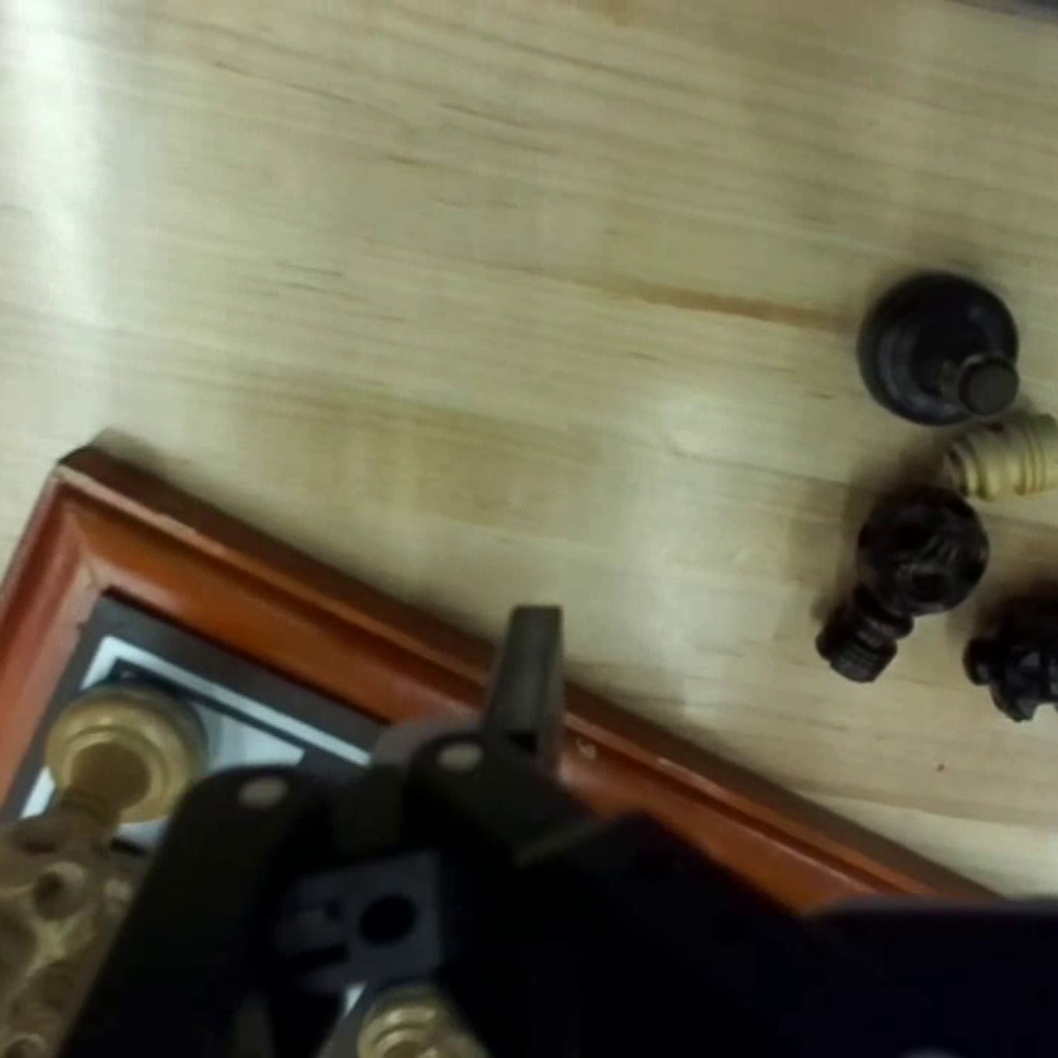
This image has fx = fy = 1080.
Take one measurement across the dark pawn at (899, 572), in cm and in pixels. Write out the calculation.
True size: about 4.7 cm
Endpoints: (819, 653), (967, 505)
Size in pixels = sqrt((967 - 819)^2 + (653 - 505)^2) = 209 px
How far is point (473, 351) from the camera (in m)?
0.224
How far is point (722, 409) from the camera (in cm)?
23.1
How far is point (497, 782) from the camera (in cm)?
11.0
